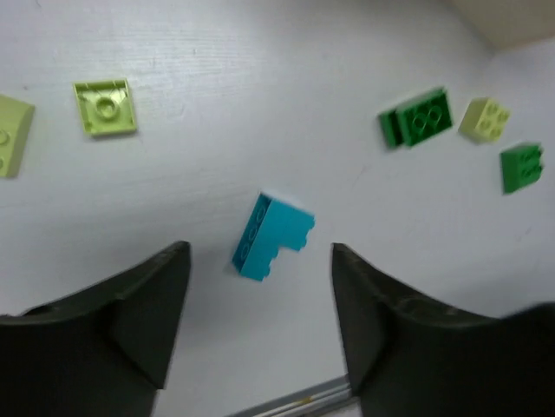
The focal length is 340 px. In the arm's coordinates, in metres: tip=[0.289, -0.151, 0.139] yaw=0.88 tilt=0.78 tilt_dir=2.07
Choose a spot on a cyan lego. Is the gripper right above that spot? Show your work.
Cyan lego: pixel (276, 225)
Spot straight below the gripper: (209, 206)
Offset right in the image ≈ 0.044 m
Offset up in the image ≈ -0.013 m
Image right, in the arm's axes = (cos(yaw), sin(yaw)) = (cos(0.88), sin(0.88)) = (0.637, 0.771)
Image up, in the arm's axes = (-sin(yaw), cos(yaw)) = (-0.771, 0.637)
Move = offset right × image right + offset up × image up = 0.044 × (0.637, 0.771) + (-0.013) × (-0.771, 0.637) = (0.038, 0.026) m
New position = tip + move = (0.289, -0.151) + (0.038, 0.026) = (0.327, -0.125) m
Length of the move = √(0.038² + 0.026²) = 0.046 m
Lined up (within 0.02 m)? 0.046 ≥ 0.02, so no
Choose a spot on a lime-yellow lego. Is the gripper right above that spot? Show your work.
Lime-yellow lego: pixel (16, 113)
Spot straight below the gripper: (209, 206)
Offset right in the image ≈ -0.119 m
Offset up in the image ≈ 0.065 m
Image right, in the arm's axes = (cos(yaw), sin(yaw)) = (cos(0.88), sin(0.88)) = (0.637, 0.771)
Image up, in the arm's axes = (-sin(yaw), cos(yaw)) = (-0.771, 0.637)
Move = offset right × image right + offset up × image up = -0.119 × (0.637, 0.771) + 0.065 × (-0.771, 0.637) = (-0.126, -0.050) m
New position = tip + move = (0.289, -0.151) + (-0.126, -0.050) = (0.163, -0.201) m
Length of the move = √((-0.126)² + (-0.050)²) = 0.136 m
Lined up (within 0.02 m)? 0.136 ≥ 0.02, so no
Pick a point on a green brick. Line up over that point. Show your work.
Green brick: pixel (521, 161)
Spot straight below the gripper: (209, 206)
Offset right in the image ≈ 0.310 m
Offset up in the image ≈ 0.035 m
Image right, in the arm's axes = (cos(yaw), sin(yaw)) = (cos(0.88), sin(0.88)) = (0.637, 0.771)
Image up, in the arm's axes = (-sin(yaw), cos(yaw)) = (-0.771, 0.637)
Move = offset right × image right + offset up × image up = 0.310 × (0.637, 0.771) + 0.035 × (-0.771, 0.637) = (0.170, 0.261) m
New position = tip + move = (0.289, -0.151) + (0.170, 0.261) = (0.459, 0.110) m
Length of the move = √(0.170² + 0.261²) = 0.311 m
Already lined up (within 0.02 m)? 0.311 ≥ 0.02, so no
